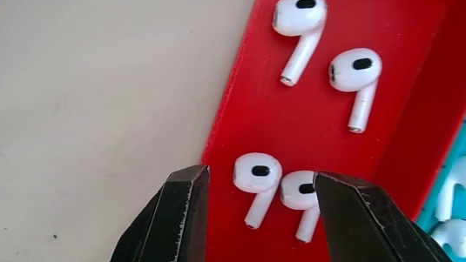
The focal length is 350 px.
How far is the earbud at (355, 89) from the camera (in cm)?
12.9
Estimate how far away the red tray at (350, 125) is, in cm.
11.9
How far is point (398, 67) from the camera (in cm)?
13.2
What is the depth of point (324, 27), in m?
0.12
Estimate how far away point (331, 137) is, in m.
0.14
